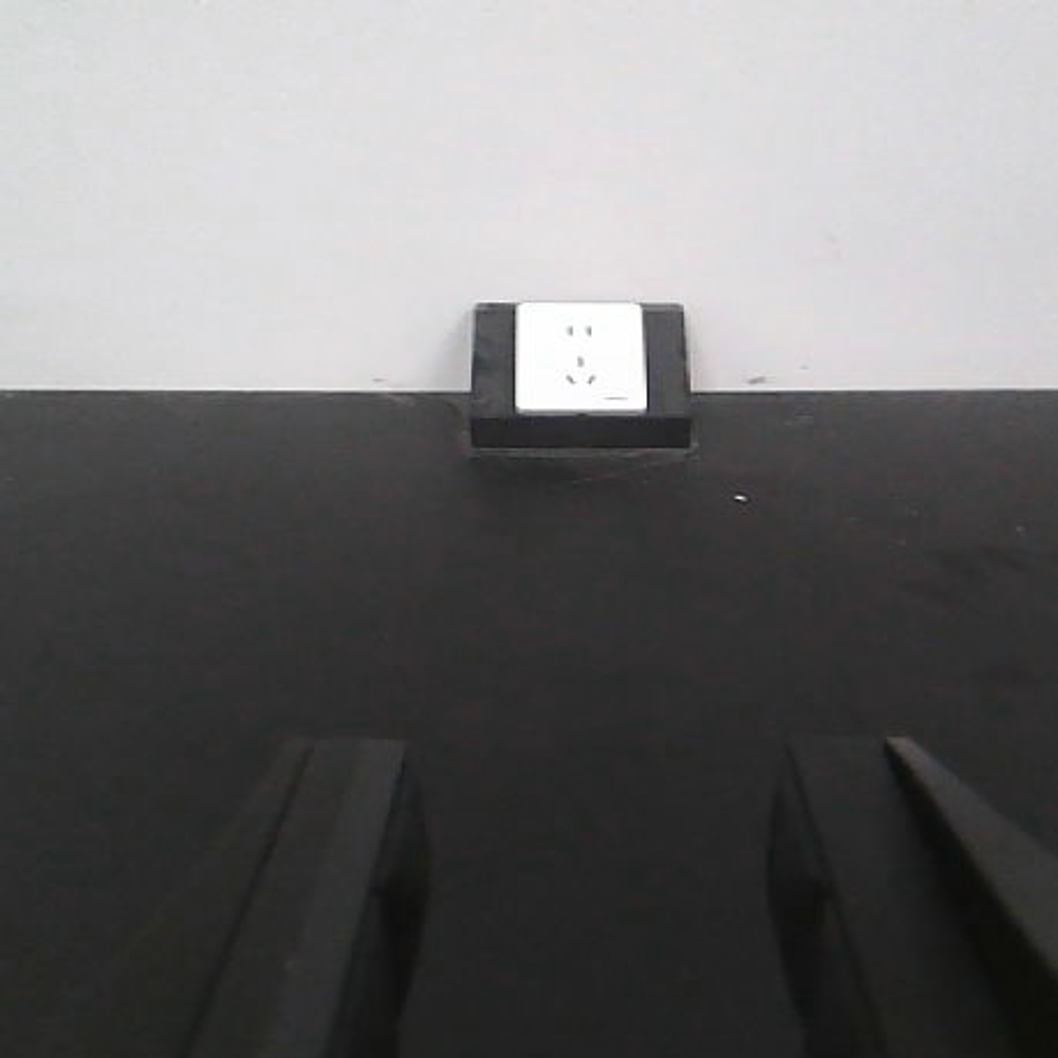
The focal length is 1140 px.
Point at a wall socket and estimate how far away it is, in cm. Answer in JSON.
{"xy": [578, 352], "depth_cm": 76.3}
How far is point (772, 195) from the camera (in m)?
0.759
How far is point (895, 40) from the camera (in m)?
0.711
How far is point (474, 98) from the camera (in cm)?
72.4
